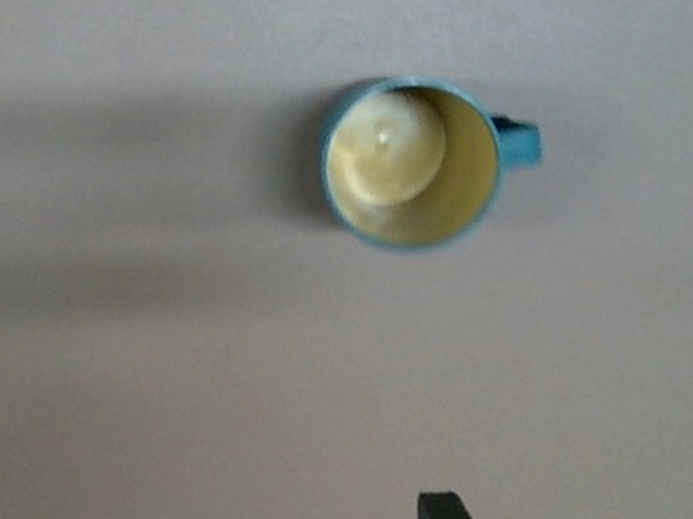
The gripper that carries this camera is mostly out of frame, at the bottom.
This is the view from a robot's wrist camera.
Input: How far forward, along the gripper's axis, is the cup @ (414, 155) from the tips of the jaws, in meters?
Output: 0.298 m
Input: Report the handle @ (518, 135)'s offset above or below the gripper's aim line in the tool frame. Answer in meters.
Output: Up 0.074 m
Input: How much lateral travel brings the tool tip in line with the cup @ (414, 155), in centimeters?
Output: Right 11.3 cm
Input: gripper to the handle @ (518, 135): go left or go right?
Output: Right
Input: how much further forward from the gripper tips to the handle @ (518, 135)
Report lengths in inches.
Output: 9.7 in
